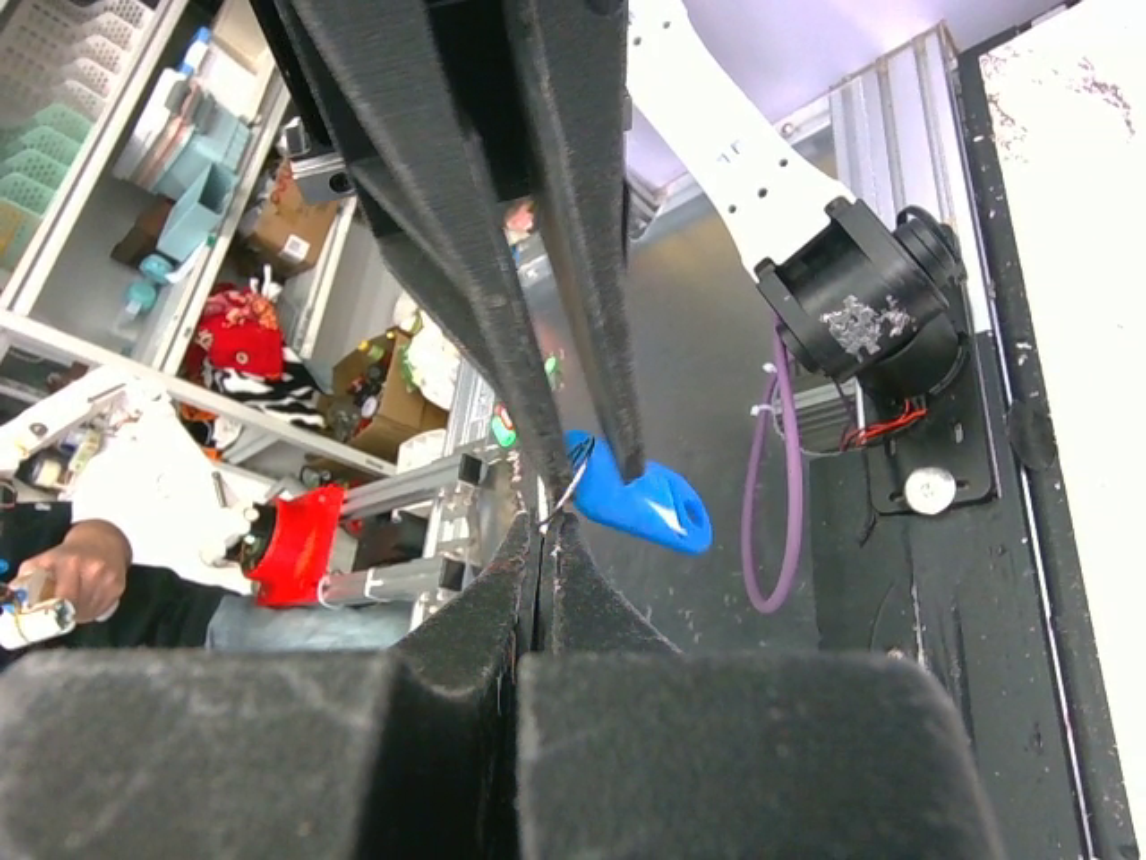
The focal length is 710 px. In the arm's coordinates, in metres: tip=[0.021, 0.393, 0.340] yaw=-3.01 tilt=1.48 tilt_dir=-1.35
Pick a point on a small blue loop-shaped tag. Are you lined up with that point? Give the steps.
Small blue loop-shaped tag: at (658, 509)
Where the gripper would land if lowered straight down: (1003, 727)
Offset right in the picture ≈ 0.019 m (as if seen from straight overhead; perspective puts the point's pixel left of the landing spot)
Offset up in the picture ≈ 0.001 m
Picture right, in the arm's axes = (cos(yaw), sin(yaw)) = (cos(-3.01), sin(-3.01)) = (-0.991, -0.131)
Picture up, in the arm's axes = (-sin(yaw), cos(yaw)) = (0.131, -0.991)
Move = offset right × picture right + offset up × picture up = 0.019 × (-0.991, -0.131) + 0.001 × (0.131, -0.991) = (-0.019, -0.003) m
New position = tip + move = (0.021, 0.393) + (-0.019, -0.003) = (0.002, 0.390) m
Distance to move = √((-0.019)² + (-0.003)²) = 0.019 m
Lined up (within 0.02 m)? 0.019 < 0.02, so yes
